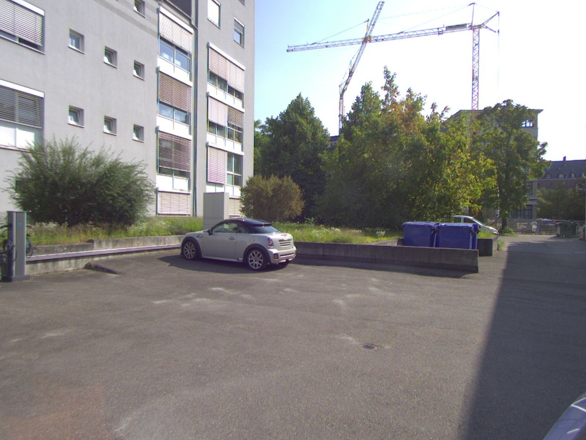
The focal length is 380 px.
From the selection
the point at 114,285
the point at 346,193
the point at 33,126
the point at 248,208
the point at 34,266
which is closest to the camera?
the point at 114,285

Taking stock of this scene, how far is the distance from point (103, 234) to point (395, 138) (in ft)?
48.0

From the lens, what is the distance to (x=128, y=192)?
37.3ft

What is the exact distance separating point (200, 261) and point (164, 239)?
2.38 meters

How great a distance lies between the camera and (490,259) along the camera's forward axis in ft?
47.2

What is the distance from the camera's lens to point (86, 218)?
1156 cm

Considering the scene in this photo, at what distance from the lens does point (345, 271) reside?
1029 cm

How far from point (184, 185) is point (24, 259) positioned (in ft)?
46.4

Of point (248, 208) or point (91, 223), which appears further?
point (248, 208)

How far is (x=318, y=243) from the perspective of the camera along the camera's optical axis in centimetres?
1222

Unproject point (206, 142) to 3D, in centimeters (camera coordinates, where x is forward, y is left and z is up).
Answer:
(2365, 546, 469)

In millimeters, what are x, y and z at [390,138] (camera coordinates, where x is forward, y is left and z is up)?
(19744, -5042, 4031)

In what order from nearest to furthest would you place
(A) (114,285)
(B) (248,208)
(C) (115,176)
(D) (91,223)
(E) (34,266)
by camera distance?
1. (A) (114,285)
2. (E) (34,266)
3. (C) (115,176)
4. (D) (91,223)
5. (B) (248,208)

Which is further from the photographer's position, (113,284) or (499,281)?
(499,281)

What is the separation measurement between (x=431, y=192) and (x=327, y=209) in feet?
18.0

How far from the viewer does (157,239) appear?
12.5 meters

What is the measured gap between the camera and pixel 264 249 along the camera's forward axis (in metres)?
10.3

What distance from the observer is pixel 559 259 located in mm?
14966

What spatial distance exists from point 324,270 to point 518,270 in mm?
5749

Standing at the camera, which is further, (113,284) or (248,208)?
(248,208)

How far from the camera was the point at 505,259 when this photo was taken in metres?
14.3

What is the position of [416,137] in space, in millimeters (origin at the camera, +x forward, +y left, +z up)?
(18601, -5979, 3846)

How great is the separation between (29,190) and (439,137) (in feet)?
54.6
